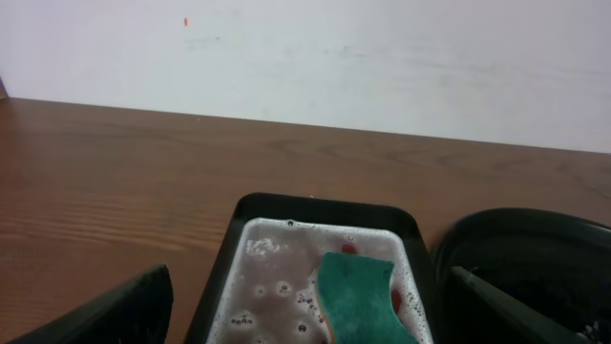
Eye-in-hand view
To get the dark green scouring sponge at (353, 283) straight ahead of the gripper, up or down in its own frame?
Down
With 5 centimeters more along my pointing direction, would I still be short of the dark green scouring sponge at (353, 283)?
Yes
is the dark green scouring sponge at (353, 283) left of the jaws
No
